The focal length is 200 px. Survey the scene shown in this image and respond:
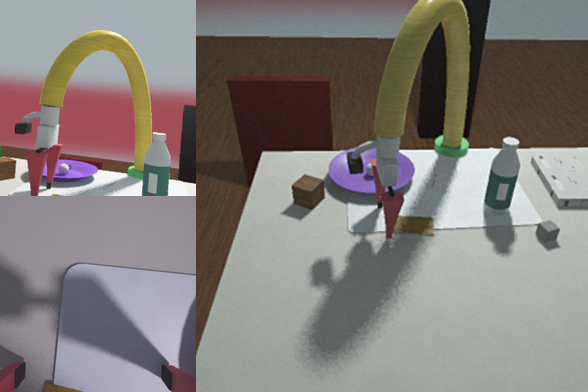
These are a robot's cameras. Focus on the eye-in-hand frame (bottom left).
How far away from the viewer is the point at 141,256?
0.452ft

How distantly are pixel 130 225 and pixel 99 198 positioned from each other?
0.029 metres

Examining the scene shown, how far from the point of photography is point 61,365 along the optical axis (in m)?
0.136

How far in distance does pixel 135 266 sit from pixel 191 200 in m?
0.060

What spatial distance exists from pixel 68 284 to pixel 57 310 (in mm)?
21

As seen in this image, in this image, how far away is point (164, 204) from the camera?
137 mm

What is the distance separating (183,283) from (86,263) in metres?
0.069

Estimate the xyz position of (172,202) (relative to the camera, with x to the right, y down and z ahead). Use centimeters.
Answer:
(5.2, -6.4, 13.7)

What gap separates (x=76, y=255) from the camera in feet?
0.450

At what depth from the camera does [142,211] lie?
13.7 centimetres

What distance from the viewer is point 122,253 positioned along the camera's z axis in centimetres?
13.8

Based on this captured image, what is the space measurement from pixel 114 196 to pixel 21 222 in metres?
0.067

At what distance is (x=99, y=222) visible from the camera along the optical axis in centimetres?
13.7

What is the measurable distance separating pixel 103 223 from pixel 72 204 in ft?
0.082

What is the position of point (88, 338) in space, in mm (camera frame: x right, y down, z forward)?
(-7, 31, 136)

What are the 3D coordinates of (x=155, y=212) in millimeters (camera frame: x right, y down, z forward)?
(41, -57, 137)

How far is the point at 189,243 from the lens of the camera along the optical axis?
13.8 cm

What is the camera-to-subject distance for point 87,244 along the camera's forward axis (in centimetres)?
13.7
